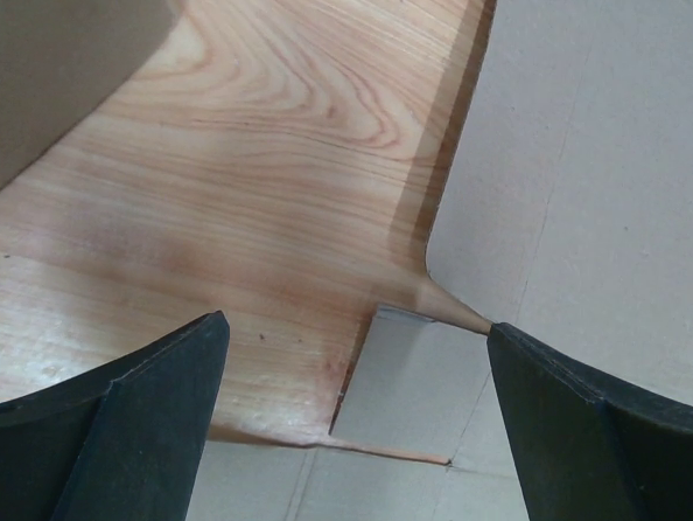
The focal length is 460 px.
**Give the depth of the point at (438, 108) relative to the camera.
a. 0.18 metres
b. 0.83 metres
c. 0.38 metres
d. 0.08 metres**
a

**Depth check: is the point at (104, 66) in front of the point at (557, 452) from the camera's point of view?
a. Yes
b. No**
b

**Can you measure the point at (99, 201) to the point at (238, 7)?
a. 0.08 metres
b. 0.04 metres
c. 0.14 metres**
a

